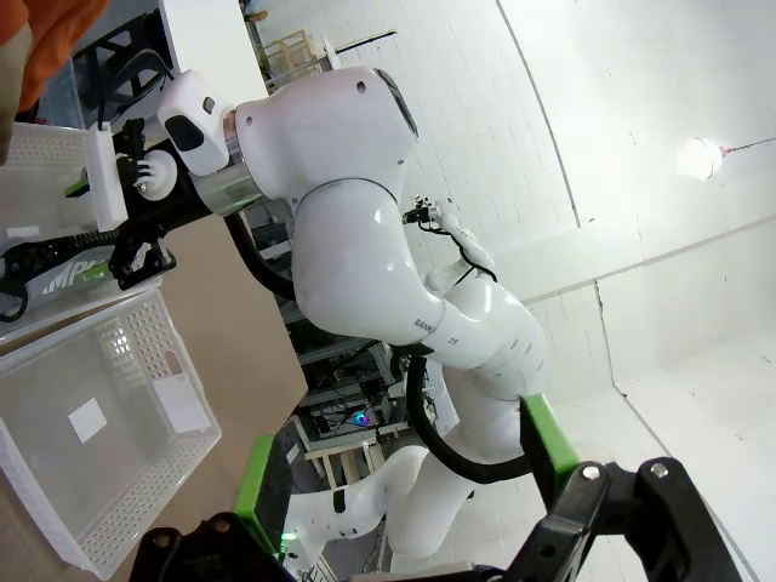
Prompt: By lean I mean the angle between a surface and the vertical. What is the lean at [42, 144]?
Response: 8°

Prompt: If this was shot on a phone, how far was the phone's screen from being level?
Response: 79°

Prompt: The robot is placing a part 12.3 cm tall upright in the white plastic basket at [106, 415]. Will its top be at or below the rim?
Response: Nope

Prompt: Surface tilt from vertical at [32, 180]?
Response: 88°

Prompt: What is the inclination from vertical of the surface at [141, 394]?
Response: 89°

